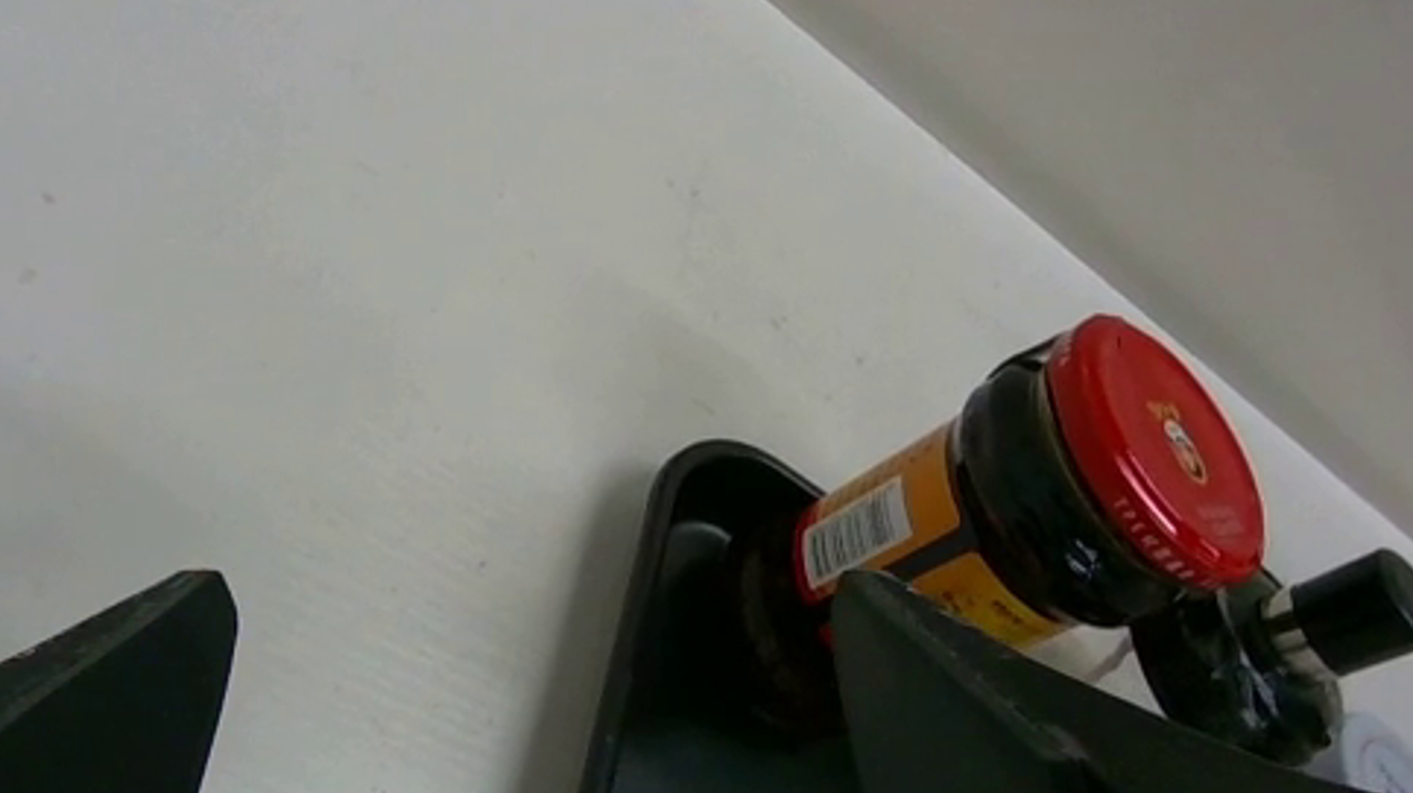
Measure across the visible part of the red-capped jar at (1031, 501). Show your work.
True size ≈ 12.6 cm
Endpoints: (742, 616), (1226, 425)
Apparent size = √((1226 − 742)² + (616 − 425)²) = 520 px
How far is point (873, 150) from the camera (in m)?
0.54
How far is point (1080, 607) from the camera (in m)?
0.25
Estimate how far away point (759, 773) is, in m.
0.32
